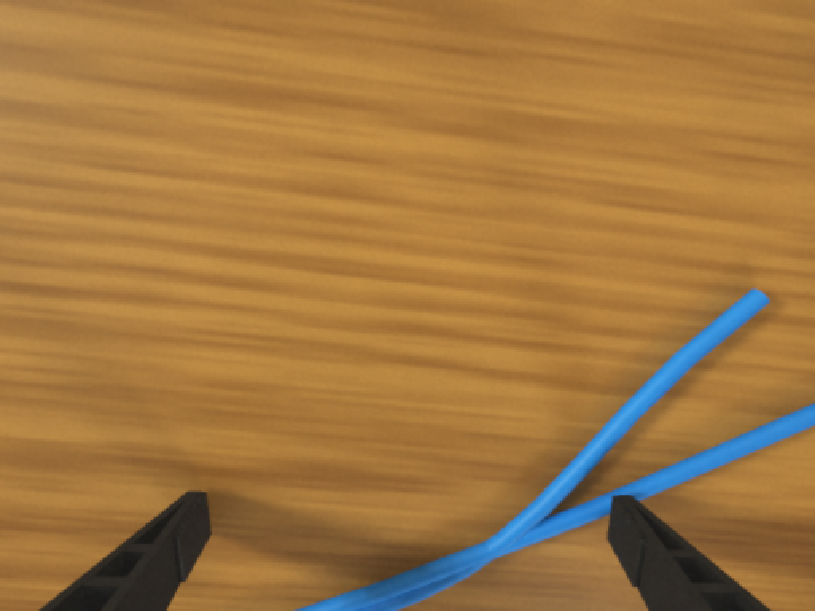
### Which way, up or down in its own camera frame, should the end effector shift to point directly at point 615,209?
up

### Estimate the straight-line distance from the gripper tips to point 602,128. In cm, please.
10.0

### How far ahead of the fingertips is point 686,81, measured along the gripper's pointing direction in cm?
1.0

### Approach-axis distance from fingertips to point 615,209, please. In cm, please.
0.8

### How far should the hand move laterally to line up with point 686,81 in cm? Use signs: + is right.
+5.8

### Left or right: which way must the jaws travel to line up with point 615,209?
right

